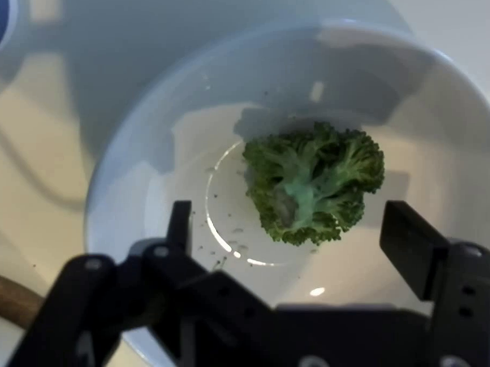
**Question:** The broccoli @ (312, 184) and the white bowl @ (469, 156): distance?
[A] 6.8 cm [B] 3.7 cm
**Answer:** A

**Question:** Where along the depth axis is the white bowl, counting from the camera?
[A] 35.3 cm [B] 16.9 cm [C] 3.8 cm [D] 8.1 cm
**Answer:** B

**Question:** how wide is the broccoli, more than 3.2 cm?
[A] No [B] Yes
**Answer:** B

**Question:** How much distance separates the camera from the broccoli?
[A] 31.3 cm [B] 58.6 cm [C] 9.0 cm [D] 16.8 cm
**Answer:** D

